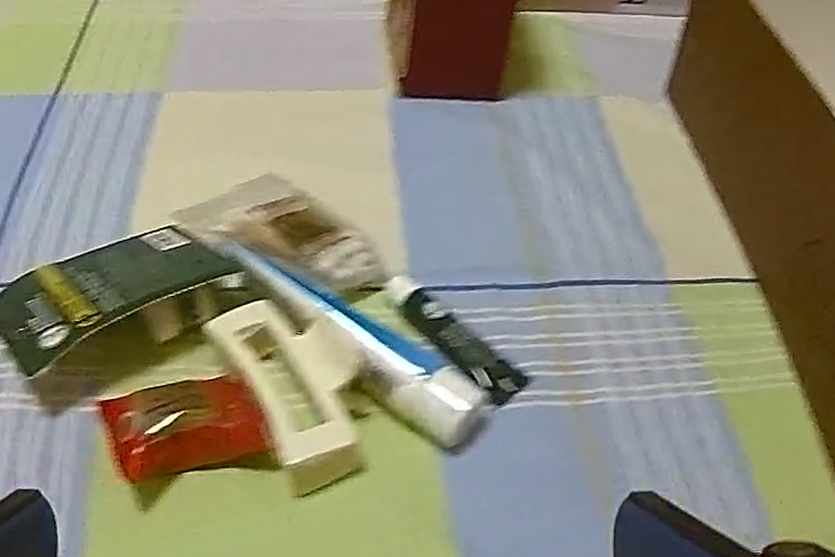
Q: If this photo were printed across a two-page spread, which page would the dark green packet @ column 104, row 296 be on, left or right?
A: Left
Q: To centre the dark green packet @ column 104, row 296 in the frame, would a left or right pan of the camera help?
A: Left
Q: Could the gripper sweep through the whole left half of the photo and hit the part of the brown box @ column 803, row 250?
A: No
Q: If this shot were printed on clear film and looked at from the front, would the small dark tube @ column 459, row 342 appear on the right or left of the red sachet @ column 187, row 428?
A: Right
